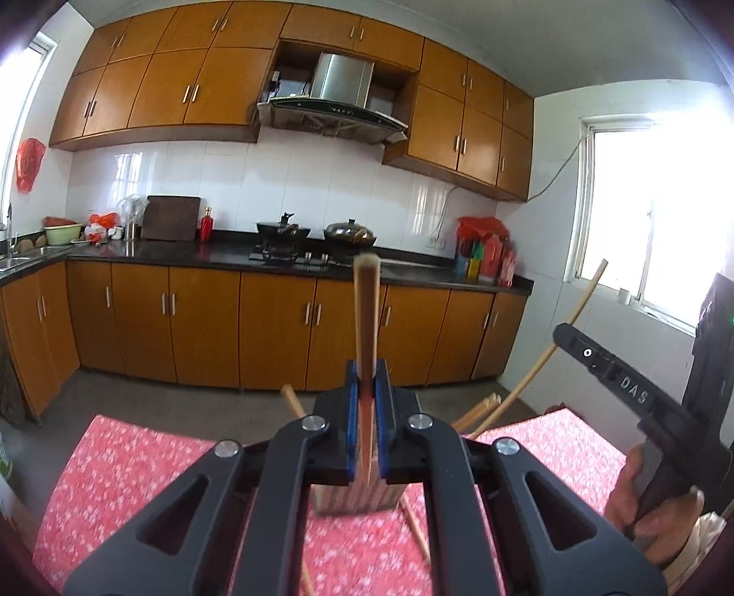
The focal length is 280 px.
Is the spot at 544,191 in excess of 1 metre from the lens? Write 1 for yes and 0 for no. 1
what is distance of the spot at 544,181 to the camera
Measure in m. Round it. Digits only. 1.7
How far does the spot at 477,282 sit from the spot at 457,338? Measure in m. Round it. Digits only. 0.4
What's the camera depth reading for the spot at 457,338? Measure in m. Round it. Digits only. 1.8
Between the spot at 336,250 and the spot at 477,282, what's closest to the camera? spot at 336,250
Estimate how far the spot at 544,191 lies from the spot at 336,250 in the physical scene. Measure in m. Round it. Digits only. 1.6
